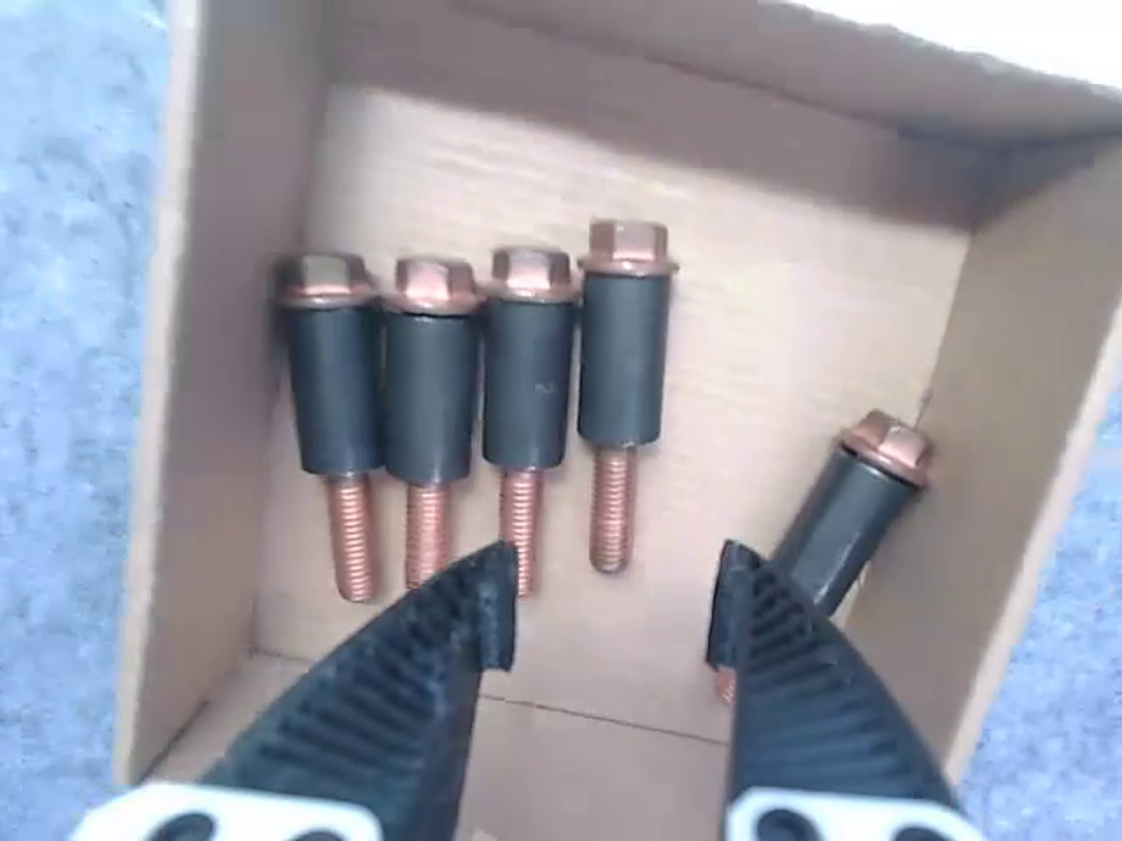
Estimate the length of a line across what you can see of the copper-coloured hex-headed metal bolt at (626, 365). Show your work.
Real size ≈ 7.6 cm
Endpoints: (624, 567), (629, 221)
Apparent size = √((629 - 624)² + (567 - 221)²) = 346 px
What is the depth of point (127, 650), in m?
0.136
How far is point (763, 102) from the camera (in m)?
0.165
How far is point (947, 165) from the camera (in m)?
0.169
